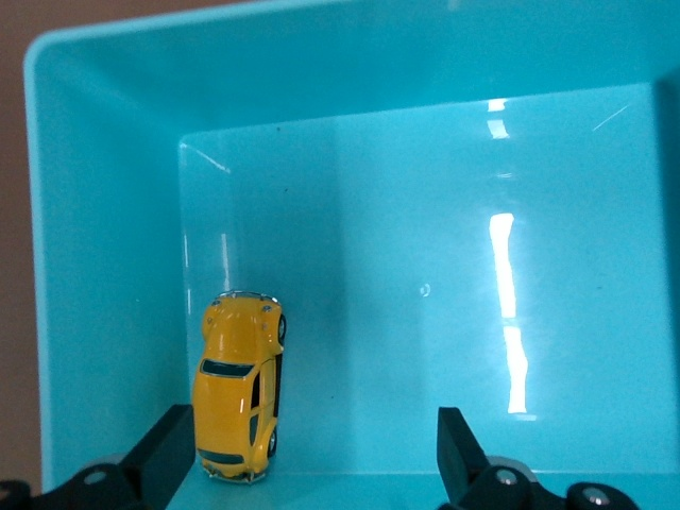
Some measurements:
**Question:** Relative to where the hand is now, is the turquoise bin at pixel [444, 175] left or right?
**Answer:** right

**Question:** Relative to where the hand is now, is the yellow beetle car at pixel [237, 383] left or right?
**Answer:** left

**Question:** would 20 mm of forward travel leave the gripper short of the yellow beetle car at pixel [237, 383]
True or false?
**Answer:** True.

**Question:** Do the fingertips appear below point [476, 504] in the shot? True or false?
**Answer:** False.

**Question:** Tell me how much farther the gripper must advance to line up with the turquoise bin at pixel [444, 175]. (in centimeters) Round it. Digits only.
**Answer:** 9

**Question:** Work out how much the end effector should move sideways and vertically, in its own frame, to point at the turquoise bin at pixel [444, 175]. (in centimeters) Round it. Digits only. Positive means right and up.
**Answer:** 7, 10

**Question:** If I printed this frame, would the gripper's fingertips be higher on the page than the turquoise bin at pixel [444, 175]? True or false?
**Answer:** False.

